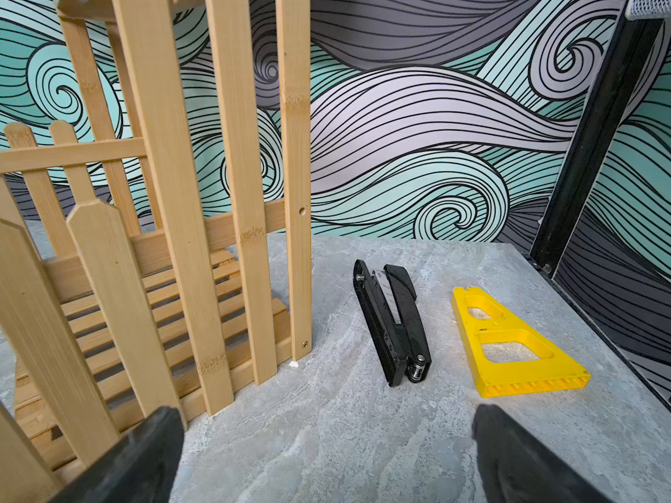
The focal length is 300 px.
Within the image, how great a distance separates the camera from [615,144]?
0.410m

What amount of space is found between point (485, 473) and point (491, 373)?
18.0 cm

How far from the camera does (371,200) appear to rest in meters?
0.497

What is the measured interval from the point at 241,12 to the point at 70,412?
214 millimetres

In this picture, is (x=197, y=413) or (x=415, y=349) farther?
(x=415, y=349)

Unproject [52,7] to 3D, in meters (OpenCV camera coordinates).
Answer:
(-0.390, -0.312, 0.395)

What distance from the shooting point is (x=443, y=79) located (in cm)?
42.1

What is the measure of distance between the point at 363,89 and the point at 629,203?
357mm

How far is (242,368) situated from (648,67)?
1.775ft

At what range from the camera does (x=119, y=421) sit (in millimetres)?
202

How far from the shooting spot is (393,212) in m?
0.501

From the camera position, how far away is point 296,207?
8.44 inches

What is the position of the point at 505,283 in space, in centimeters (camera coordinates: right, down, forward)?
(20.9, 3.6, 38.7)

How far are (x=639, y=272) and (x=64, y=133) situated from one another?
0.676 m

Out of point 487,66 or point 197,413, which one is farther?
point 487,66

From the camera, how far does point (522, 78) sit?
41.5 centimetres

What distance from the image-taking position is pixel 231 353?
0.254m

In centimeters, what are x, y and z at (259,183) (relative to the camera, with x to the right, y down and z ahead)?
(-4.8, -3.9, 18.6)

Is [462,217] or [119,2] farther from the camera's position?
[462,217]

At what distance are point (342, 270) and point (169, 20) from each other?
0.303 metres

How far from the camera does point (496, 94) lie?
0.425 m

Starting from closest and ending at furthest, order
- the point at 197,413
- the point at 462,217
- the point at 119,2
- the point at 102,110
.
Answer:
the point at 119,2 < the point at 197,413 < the point at 102,110 < the point at 462,217

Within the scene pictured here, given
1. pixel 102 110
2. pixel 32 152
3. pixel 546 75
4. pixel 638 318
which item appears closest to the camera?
pixel 32 152
